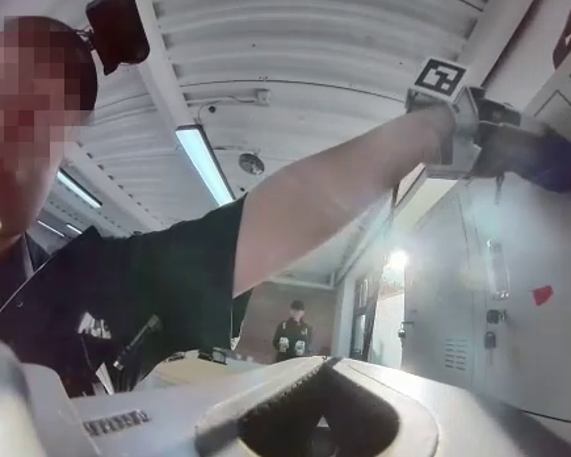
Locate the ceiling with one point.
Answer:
(305, 28)

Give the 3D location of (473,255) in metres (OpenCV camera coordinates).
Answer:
(0.343, 0.036, 0.264)

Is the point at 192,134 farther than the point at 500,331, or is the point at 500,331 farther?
the point at 192,134

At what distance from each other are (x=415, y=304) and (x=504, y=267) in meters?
0.29

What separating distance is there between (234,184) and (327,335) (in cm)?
343.2

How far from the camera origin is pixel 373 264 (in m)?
2.94

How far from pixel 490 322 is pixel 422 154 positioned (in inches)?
11.19

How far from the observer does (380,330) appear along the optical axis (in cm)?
226.2

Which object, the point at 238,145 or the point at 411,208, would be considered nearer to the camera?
the point at 411,208

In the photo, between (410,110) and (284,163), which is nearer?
(410,110)

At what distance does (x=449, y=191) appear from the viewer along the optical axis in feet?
1.24

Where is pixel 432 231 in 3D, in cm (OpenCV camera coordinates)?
(37.6, -0.5, 42.7)

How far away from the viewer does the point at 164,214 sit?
343.2 cm

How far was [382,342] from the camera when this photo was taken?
2082 millimetres

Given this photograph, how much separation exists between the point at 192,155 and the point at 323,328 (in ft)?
12.78

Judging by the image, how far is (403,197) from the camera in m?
1.63

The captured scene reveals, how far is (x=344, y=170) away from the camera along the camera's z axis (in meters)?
0.22

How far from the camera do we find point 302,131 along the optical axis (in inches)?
61.00
